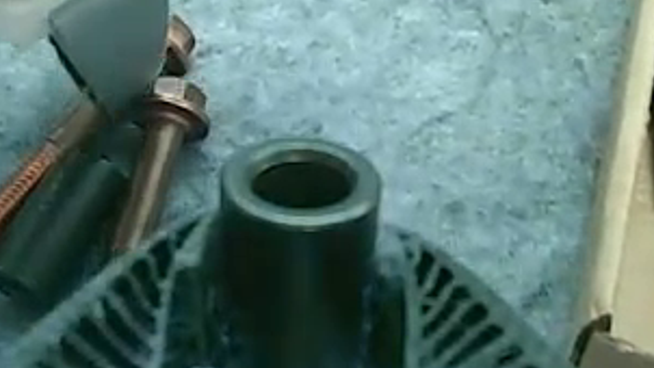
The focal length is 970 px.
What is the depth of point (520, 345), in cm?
9.9
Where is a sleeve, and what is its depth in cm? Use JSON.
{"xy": [295, 317], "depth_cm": 11.3}
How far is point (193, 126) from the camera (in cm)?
24.3
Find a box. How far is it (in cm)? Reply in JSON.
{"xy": [629, 187], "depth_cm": 17.5}
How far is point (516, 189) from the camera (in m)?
0.235
